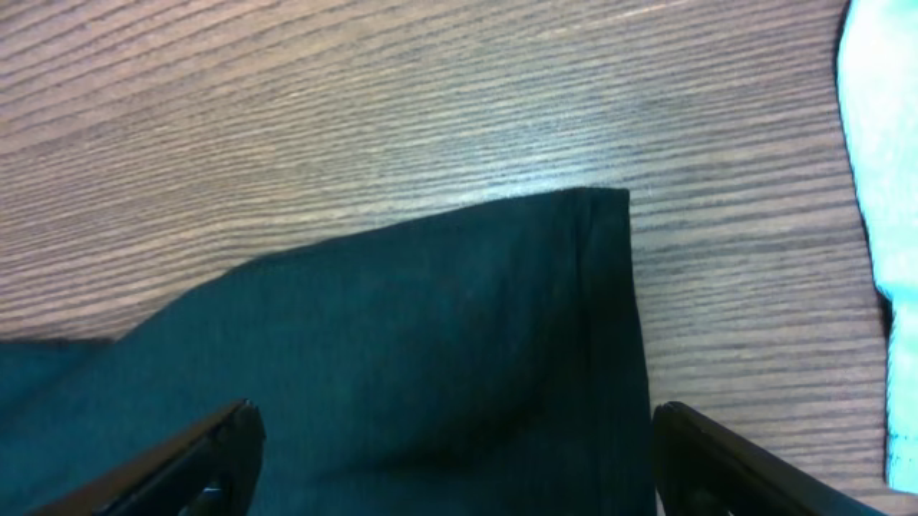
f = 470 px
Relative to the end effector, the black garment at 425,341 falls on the left.
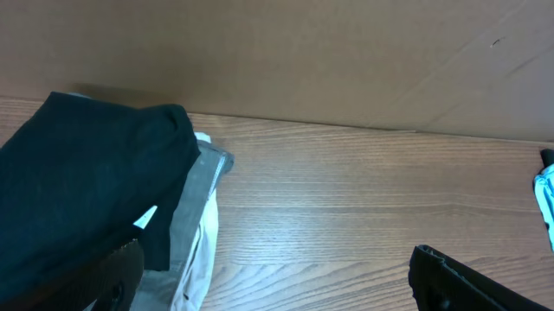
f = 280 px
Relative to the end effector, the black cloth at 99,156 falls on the left.
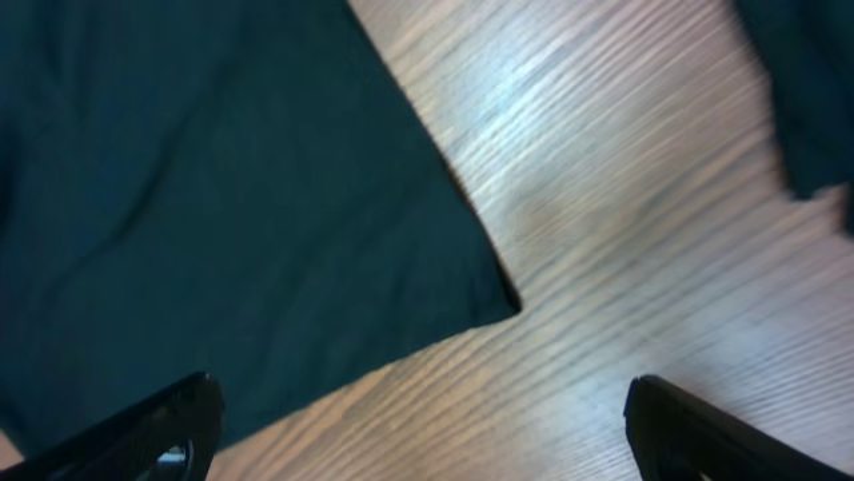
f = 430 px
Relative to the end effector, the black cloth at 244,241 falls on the left.
